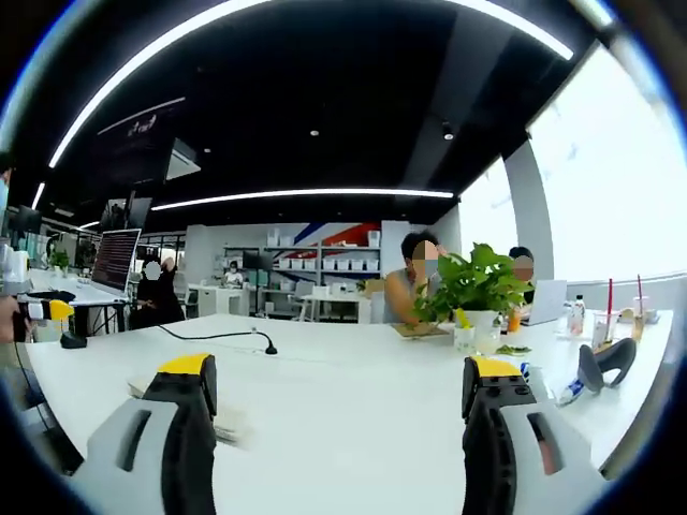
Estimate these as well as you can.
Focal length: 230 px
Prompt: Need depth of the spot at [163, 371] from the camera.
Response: Looks like 69 mm.

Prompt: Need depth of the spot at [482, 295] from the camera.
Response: Looks like 628 mm.

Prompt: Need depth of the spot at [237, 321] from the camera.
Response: Looks like 1047 mm.

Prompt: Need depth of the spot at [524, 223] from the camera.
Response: Looks like 1989 mm.

